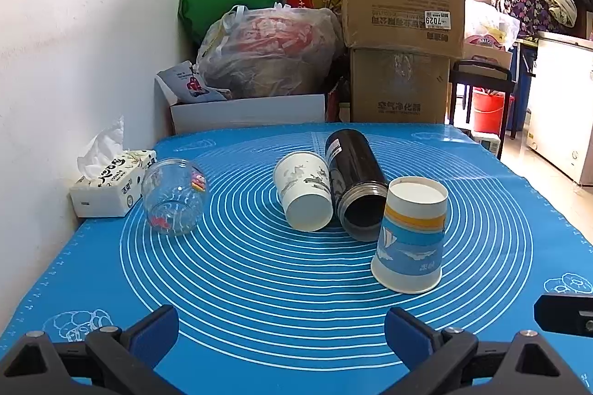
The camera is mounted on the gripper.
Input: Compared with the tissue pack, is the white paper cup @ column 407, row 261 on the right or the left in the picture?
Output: right
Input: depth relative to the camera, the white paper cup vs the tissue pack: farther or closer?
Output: closer
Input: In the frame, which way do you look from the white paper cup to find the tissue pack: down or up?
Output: up
